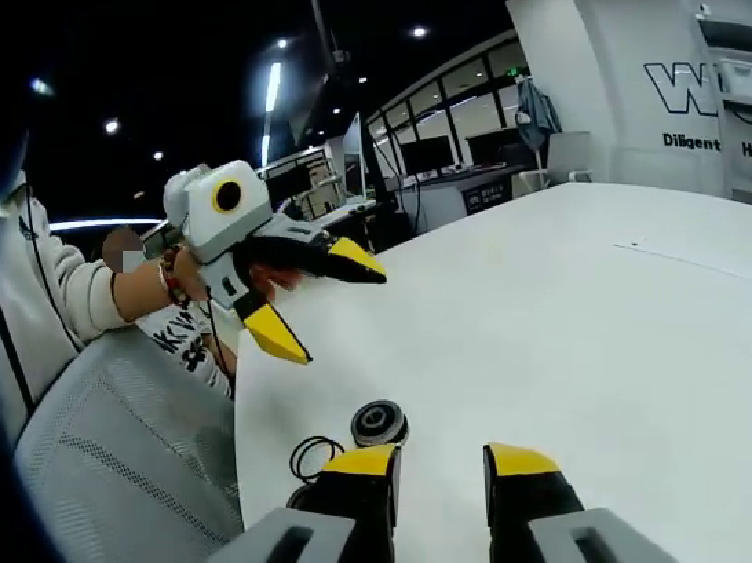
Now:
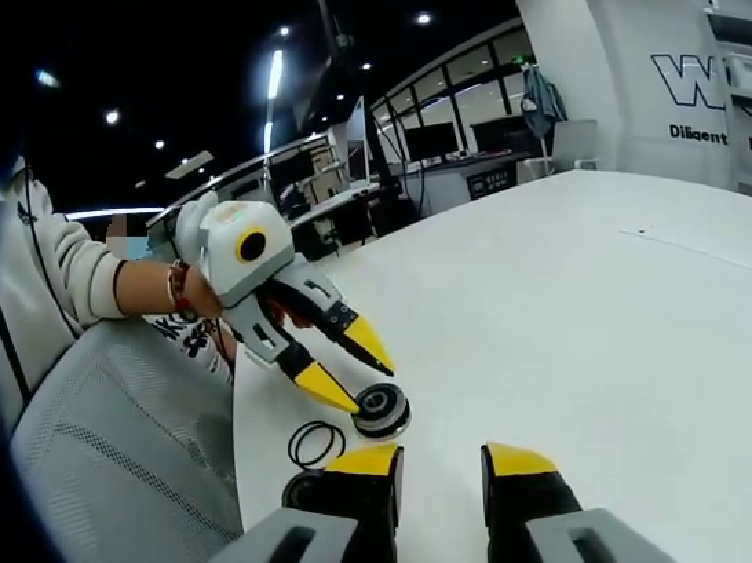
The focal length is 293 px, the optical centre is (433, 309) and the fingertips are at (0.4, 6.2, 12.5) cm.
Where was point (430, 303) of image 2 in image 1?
[427, 319]
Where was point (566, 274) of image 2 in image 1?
[561, 289]
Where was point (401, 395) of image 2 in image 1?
[399, 412]
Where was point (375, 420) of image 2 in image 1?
[374, 435]
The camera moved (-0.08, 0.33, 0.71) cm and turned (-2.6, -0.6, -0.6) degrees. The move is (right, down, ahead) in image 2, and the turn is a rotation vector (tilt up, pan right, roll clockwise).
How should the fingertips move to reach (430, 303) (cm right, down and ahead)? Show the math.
Match in image 1: (427, 319)
Lens distortion: small
Corrected for the turn = (427, 319) rotated by (2.6, 0.6, 0.6) degrees = (430, 306)
Shift in y = 306 − 303 = 3 px, too small to triangulate
Depth ≈ 33.7 cm
Right of the camera = (x − centre x) × depth / focal length = (430 − 433) × 33.7 / 293 = -0.3 cm
Down from the camera = (y − centre y) × depth / focal length = (303 − 309) × 33.7 / 293 = -0.7 cm
Offset = (right, down, depth) − fingertips = (-0.3, -0.7, 33.7) − (0.4, 6.2, 12.5) = (-0.7, -6.9, 21.2) cm
Between the fingers? no
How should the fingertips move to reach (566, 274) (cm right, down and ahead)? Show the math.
Match in image 1: (561, 289)
Lens distortion: small
Corrected for the turn = (561, 289) rotated by (2.6, 0.6, 0.6) degrees = (565, 277)
Shift in y = 277 − 274 = 3 px, too small to triangulate
Depth ≈ 31.3 cm
Right of the camera ≈ 15.4 cm
Down from the camera ≈ -4.1 cm
Offset = (right, down, depth) − fingertips = (15.4, -4.1, 31.3) − (0.4, 6.2, 12.5) = (15.0, -10.3, 18.8) cm
Between the fingers? no
